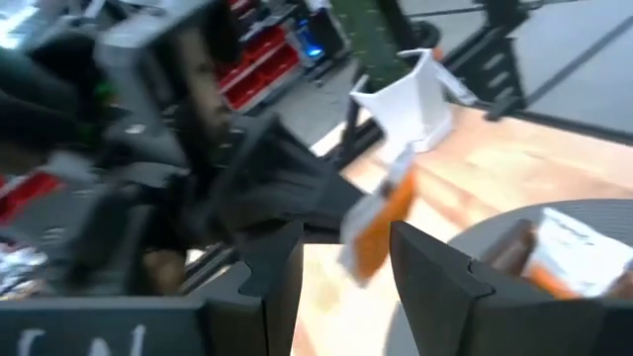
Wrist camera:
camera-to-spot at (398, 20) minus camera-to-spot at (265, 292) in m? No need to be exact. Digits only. 0.51
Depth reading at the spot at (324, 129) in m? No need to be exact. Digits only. 3.01
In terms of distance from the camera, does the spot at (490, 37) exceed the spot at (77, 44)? Yes.
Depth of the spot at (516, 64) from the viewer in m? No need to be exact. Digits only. 0.71
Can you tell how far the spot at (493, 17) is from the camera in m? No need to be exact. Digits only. 0.69
